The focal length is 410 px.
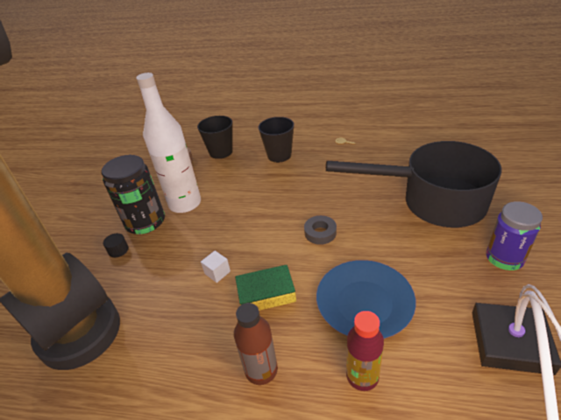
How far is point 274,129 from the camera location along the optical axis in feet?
3.456

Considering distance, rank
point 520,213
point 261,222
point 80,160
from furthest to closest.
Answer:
point 80,160, point 261,222, point 520,213

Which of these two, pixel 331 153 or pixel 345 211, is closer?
pixel 345 211

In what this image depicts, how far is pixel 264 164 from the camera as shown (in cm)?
104.0

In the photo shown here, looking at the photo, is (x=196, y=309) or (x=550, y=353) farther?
(x=196, y=309)

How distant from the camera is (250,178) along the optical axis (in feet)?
3.275

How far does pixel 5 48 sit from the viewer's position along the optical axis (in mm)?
430

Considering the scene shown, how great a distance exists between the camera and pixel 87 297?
2.061 ft

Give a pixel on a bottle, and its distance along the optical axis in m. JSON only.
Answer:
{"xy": [365, 352], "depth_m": 0.525}

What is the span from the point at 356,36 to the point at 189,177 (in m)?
1.111

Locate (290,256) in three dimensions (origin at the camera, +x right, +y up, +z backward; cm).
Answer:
(1.9, -9.0, -79.6)

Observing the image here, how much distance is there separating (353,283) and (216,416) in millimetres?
310

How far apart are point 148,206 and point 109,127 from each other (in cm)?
54.8

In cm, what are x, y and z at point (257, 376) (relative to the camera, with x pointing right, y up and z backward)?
(-3.3, -23.9, -59.3)

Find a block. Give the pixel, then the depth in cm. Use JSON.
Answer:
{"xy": [216, 266], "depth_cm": 74.8}

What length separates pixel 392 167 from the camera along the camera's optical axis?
81.3 cm

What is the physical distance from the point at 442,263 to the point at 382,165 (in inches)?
8.49

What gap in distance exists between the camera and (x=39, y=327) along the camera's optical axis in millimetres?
583

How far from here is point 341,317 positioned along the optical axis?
2.221ft

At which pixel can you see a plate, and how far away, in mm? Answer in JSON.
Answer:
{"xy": [365, 294], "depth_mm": 710}

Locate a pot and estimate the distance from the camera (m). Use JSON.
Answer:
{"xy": [444, 172], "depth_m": 0.923}
